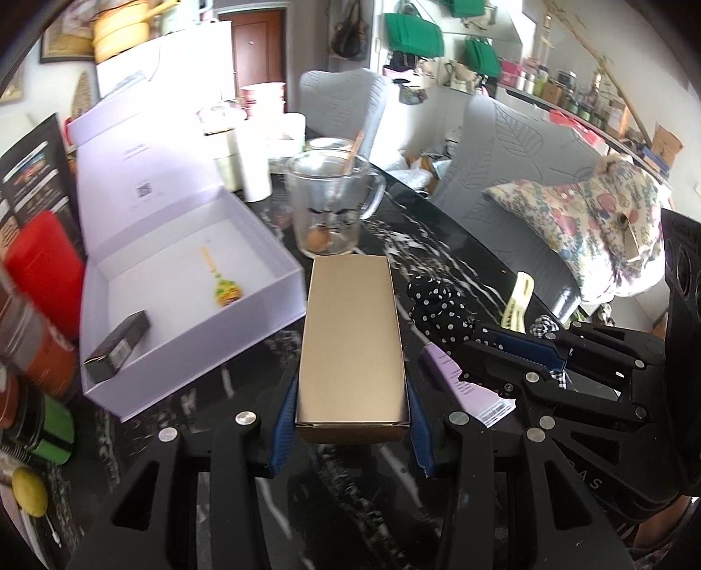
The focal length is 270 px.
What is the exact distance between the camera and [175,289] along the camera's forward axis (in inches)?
10.56

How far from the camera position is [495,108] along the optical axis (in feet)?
1.33

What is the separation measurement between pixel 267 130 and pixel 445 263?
41.0 centimetres

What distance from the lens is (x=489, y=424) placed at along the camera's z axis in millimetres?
175

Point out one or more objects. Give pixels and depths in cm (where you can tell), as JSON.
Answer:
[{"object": "small black box", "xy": [118, 347]}, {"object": "open lavender gift box", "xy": [281, 281], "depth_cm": 21.0}, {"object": "glass mug", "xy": [329, 211]}, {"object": "gold cardboard box", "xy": [353, 347], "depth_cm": 11.6}, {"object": "black marble table", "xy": [438, 237], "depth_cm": 35.4}]

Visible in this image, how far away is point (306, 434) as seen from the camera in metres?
0.10

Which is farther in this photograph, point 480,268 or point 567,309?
point 567,309

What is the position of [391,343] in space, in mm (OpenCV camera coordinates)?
(19, 21, 118)

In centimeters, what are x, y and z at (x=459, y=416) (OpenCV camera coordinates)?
(3.6, 3.9, 7.7)

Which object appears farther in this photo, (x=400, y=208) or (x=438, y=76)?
(x=438, y=76)

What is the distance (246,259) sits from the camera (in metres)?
0.30

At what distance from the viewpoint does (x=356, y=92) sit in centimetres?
57.3

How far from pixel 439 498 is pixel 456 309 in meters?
0.14

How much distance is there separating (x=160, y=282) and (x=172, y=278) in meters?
0.02

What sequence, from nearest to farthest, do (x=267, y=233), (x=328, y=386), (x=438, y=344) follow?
(x=328, y=386) < (x=438, y=344) < (x=267, y=233)

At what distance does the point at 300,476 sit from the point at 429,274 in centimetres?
24.7

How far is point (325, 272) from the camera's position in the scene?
0.15 m

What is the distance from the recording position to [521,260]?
42.8 cm
